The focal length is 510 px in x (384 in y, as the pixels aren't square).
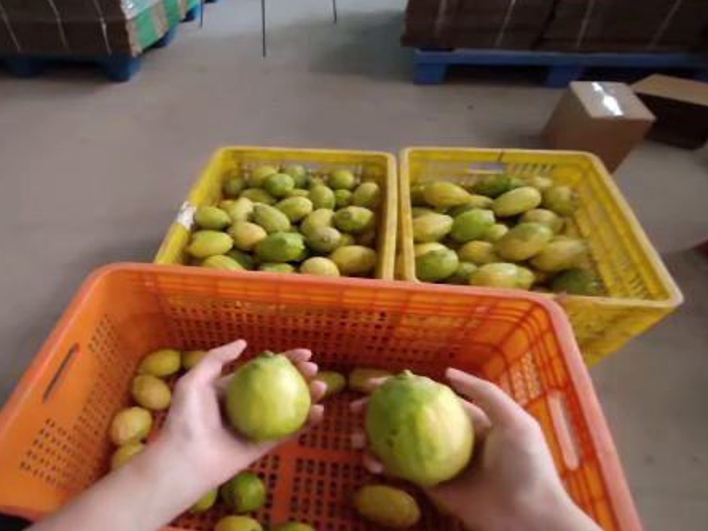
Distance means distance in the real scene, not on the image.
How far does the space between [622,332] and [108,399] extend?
0.78 m

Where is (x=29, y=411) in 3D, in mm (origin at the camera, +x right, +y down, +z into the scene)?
(-354, 214, 480)

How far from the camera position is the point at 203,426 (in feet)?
0.94

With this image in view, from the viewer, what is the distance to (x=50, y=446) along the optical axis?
52.8 cm

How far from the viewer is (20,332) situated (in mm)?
864

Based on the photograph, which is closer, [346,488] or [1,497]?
[1,497]

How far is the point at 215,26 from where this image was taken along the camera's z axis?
2315 millimetres

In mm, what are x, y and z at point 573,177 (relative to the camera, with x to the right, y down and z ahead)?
(401, -216, 1112)

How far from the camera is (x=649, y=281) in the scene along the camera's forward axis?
32.93 inches

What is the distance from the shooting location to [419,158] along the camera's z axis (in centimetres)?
105.8

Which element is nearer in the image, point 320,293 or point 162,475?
point 162,475

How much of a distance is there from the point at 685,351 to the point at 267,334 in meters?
0.73

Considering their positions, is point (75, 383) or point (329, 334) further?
point (329, 334)

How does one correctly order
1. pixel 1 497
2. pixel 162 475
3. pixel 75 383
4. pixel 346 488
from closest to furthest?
pixel 162 475
pixel 1 497
pixel 75 383
pixel 346 488

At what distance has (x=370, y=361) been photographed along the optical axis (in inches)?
33.18

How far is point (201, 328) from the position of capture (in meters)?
0.77

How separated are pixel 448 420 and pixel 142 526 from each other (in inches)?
7.40

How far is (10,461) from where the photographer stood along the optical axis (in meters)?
0.45

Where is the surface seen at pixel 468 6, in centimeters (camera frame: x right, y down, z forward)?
(32.0, -102.7, 175.6)

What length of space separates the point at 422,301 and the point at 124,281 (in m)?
0.40

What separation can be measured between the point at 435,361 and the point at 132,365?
19.25 inches

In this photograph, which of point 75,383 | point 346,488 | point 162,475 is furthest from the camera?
point 346,488

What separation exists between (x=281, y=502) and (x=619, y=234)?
773mm
